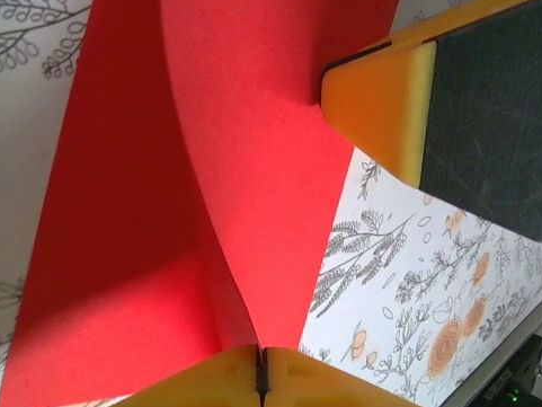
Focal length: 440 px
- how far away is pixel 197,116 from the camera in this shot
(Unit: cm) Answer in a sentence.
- Pixel 197,116 sits 10.9 centimeters from the camera.
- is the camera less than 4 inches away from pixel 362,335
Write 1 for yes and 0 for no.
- 0
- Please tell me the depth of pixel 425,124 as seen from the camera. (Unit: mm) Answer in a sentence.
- Pixel 425,124 appears at a camera distance of 108 millimeters.
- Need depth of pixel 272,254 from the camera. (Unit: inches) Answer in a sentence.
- In this image, the depth of pixel 272,254 is roughly 5.6 inches.
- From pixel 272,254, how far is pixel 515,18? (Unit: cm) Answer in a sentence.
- The real-world distance between pixel 272,254 and pixel 515,18 is approximately 8.9 centimeters.
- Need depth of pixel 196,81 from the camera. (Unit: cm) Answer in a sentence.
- The distance between the lens and pixel 196,81 is 10.7 centimeters.
